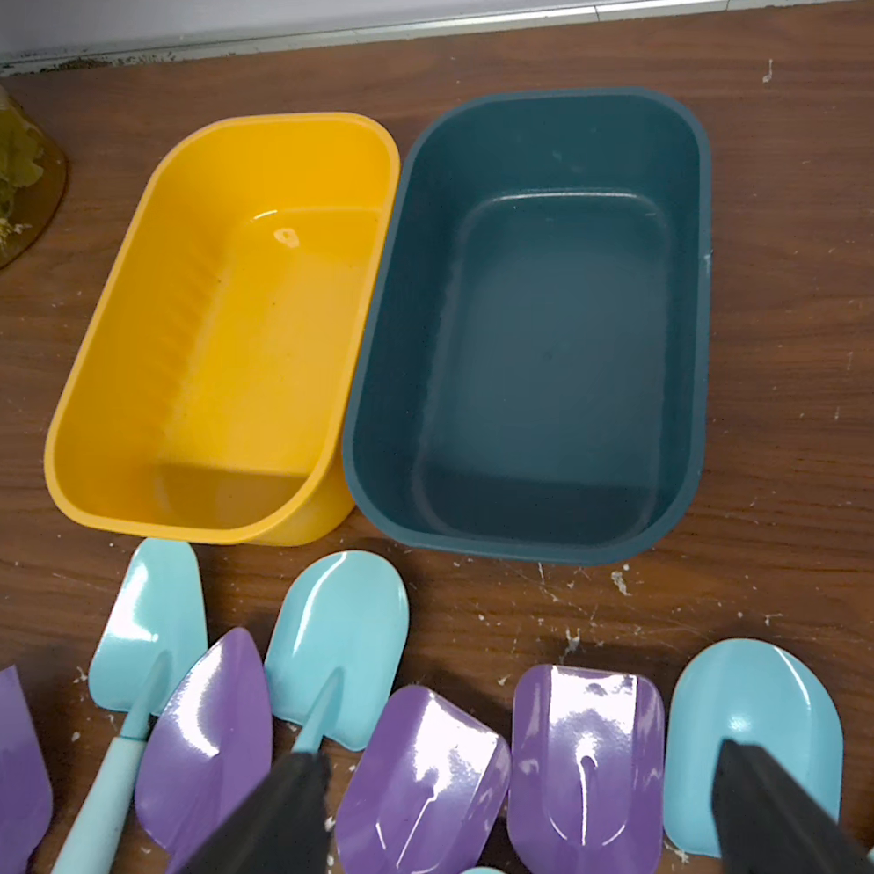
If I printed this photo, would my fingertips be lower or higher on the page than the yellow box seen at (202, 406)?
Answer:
Lower
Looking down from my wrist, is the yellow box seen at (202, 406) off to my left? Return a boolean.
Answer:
True
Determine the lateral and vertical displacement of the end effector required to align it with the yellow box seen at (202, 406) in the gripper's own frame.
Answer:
Left 200 mm / down 63 mm
